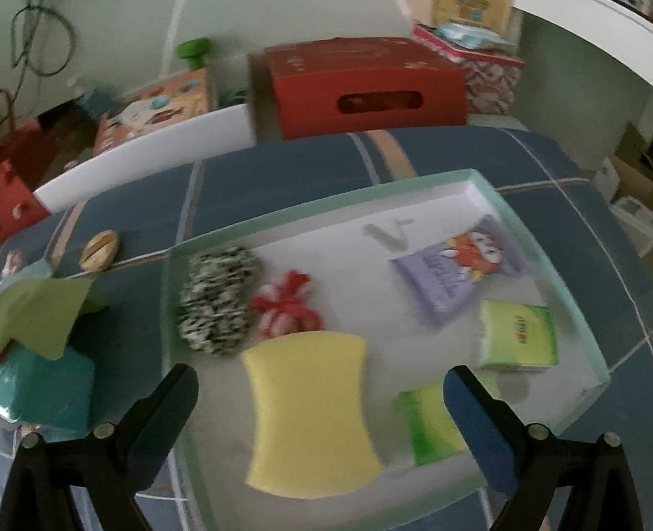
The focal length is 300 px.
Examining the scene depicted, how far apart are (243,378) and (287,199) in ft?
0.565

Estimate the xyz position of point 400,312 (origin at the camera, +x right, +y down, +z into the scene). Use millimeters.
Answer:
(54, 33, 213)

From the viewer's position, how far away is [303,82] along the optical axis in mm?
388

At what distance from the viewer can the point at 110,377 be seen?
0.193 m

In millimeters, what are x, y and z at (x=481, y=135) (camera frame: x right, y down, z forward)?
(212, -178, 349)

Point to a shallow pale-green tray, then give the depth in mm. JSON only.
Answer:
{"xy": [313, 212], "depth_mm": 246}

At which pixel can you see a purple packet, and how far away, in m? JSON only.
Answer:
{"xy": [456, 276], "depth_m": 0.198}

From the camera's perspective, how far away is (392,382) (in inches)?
7.31

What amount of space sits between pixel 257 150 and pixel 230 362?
0.849ft

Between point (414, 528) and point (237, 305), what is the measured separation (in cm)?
18.7

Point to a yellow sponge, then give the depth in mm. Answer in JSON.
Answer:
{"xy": [310, 412], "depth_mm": 150}

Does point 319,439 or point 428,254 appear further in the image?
point 428,254

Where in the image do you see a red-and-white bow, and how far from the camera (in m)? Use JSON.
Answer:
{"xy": [286, 308], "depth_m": 0.193}

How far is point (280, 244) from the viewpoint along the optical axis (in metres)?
0.252

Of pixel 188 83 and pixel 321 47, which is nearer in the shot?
pixel 188 83

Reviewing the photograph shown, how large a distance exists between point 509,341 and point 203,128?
413 millimetres

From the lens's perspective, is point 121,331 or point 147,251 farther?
point 147,251

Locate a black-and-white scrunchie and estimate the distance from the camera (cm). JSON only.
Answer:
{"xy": [217, 308], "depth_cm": 18.4}

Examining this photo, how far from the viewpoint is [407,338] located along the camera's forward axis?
0.202 metres

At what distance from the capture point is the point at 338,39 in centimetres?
51.9

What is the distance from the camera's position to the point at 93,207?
32.2 cm

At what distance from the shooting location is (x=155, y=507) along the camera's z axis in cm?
13.7
